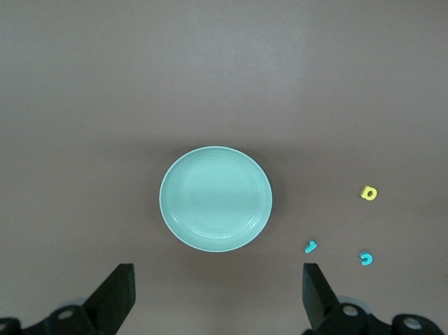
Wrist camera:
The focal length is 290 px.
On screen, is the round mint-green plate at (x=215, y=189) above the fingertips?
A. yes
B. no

A

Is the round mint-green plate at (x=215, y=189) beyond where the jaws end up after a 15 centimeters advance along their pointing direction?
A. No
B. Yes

B

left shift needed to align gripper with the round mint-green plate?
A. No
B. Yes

B

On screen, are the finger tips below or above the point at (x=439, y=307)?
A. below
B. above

B

